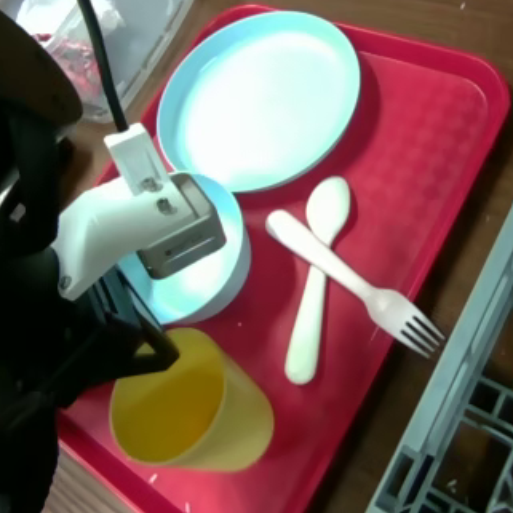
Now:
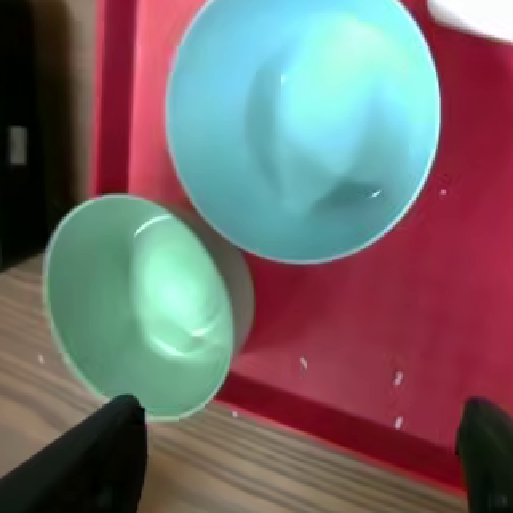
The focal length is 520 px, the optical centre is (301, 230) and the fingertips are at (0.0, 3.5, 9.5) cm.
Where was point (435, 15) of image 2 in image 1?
[268, 230]
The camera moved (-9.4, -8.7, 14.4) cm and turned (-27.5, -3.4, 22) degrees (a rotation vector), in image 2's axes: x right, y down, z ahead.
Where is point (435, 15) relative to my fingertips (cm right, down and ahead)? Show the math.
In image 1: (268, 230)
Lens distortion: small
Corrected for the turn = (268, 230) rotated by (27.5, 3.4, -22) degrees = (247, -25)
Disparity in x = 247 - 435 = -188 px
Pixels from centre = 247 - 301 = -54 px
Depth = (focal length × move right - pixels from centre × move ahead) / disparity = (520 × (-9.4) - (-54) × 14.4) / (-188) = (-4888 - (-777.6)) / (-188) = -4110.4 / (-188) = 21.9 cm
Right of the camera = (x - centre x) × depth / focal length = (435 - 301) × 21.9 / 520 = 5.6 cm
Down from the camera = (y - centre y) × depth / focal length = (15 - 230) × 21.9 / 520 = -9.1 cm
Offset = (right, down, depth) - fingertips = (5.6, -9.1, 21.9) - (0.0, 3.5, 9.5) = (5.6, -12.6, 12.4) cm
Between the fingers? no
